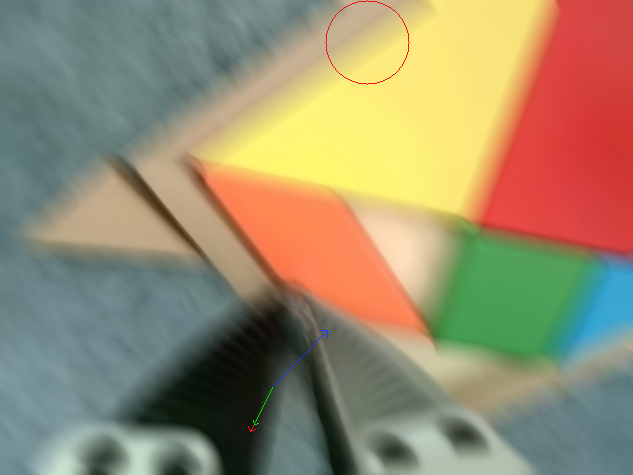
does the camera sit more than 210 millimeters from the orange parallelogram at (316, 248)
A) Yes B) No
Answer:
B
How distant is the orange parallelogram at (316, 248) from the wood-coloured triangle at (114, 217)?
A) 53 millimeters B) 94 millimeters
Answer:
A
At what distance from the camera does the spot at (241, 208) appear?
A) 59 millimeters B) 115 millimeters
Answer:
B
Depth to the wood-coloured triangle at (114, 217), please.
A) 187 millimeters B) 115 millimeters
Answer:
B
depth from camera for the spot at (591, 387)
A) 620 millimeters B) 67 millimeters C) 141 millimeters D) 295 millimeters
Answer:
C
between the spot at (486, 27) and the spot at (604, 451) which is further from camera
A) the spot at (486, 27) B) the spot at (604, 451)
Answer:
B
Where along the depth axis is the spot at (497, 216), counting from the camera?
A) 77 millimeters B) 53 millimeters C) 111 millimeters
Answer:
C
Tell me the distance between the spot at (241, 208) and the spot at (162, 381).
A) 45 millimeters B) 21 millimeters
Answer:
A
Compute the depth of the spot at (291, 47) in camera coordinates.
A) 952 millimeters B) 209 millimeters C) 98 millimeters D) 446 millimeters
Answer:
C
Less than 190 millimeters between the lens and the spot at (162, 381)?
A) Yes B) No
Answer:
A
